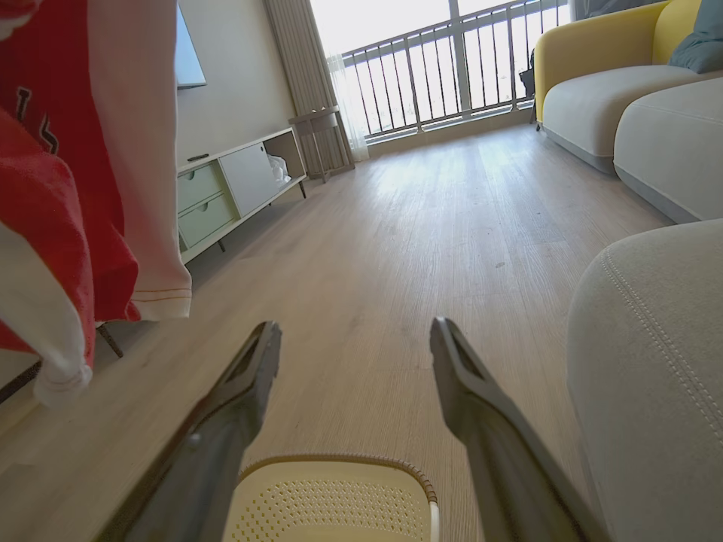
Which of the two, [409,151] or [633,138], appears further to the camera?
[409,151]

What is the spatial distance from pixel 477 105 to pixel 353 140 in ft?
3.75

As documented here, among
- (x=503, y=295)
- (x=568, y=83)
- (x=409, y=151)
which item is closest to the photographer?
(x=503, y=295)

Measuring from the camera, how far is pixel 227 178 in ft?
6.08

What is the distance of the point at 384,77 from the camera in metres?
3.37

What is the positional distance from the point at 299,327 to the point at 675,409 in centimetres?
96.5

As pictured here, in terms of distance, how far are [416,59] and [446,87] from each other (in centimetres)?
35.6

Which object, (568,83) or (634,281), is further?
(568,83)

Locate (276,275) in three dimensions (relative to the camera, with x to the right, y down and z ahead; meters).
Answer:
(-0.355, 0.022, 1.559)

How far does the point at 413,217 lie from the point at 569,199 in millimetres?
638

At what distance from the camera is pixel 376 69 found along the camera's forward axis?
3.35 meters

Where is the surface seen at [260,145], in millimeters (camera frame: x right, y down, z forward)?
(-594, -735, 2171)

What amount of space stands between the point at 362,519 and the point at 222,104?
101.41 inches

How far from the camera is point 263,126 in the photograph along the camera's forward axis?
2877 mm

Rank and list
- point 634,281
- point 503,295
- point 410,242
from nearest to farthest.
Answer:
1. point 634,281
2. point 503,295
3. point 410,242

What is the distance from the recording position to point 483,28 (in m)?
3.03

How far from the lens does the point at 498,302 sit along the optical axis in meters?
0.99

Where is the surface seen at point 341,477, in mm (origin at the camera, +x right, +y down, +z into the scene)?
(-25, 258, 464)

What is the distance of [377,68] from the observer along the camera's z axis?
3.34 metres

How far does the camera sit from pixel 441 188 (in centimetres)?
207.0

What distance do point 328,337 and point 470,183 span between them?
134.6 centimetres

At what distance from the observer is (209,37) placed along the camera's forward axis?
93.24 inches

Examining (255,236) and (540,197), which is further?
(255,236)
